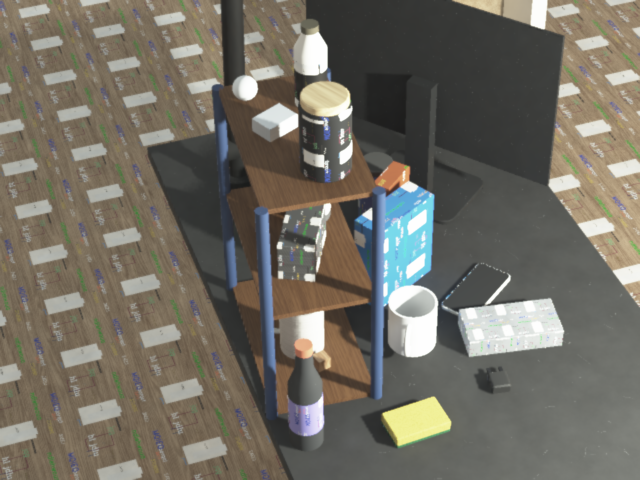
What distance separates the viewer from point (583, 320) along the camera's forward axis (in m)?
2.881

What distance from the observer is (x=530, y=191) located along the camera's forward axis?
3177 millimetres

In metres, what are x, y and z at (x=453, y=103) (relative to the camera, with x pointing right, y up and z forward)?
(0.264, 0.270, 3.002)

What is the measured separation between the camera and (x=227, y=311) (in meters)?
2.914

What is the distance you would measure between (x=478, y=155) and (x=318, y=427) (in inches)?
28.61

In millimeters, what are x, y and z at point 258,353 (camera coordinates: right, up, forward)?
(-114, -210, 2813)

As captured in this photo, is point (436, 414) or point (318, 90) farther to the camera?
point (436, 414)

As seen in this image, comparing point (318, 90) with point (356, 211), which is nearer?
point (318, 90)

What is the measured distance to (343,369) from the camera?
9.117 feet

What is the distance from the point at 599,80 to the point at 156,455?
2.010m

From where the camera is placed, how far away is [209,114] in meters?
4.712

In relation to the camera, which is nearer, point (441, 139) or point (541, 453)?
point (541, 453)

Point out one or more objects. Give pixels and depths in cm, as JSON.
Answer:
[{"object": "phone", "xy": [476, 289], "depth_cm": 293.9}]

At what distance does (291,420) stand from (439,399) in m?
0.292

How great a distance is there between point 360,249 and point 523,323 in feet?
1.092

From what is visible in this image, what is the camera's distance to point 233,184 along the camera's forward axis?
3.163 metres

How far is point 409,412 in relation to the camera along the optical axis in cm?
267.6

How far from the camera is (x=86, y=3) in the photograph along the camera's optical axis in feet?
17.100
